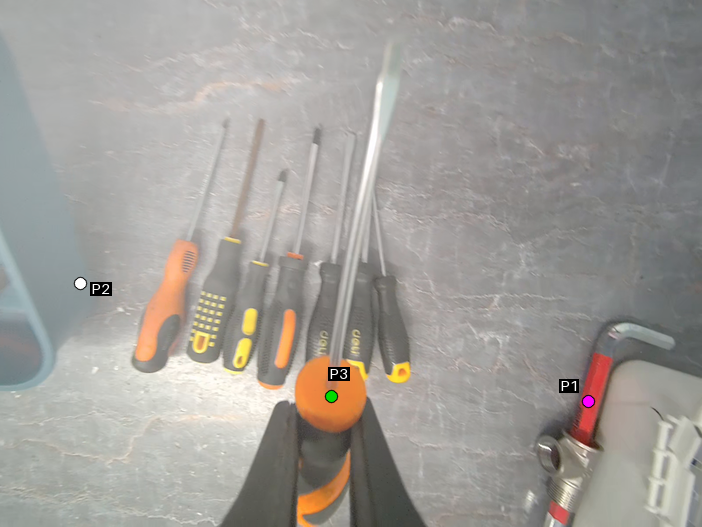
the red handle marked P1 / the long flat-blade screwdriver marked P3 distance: 0.27m.
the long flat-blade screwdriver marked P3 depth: 0.08m.
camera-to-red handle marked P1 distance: 0.26m.
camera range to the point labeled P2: 0.20m.
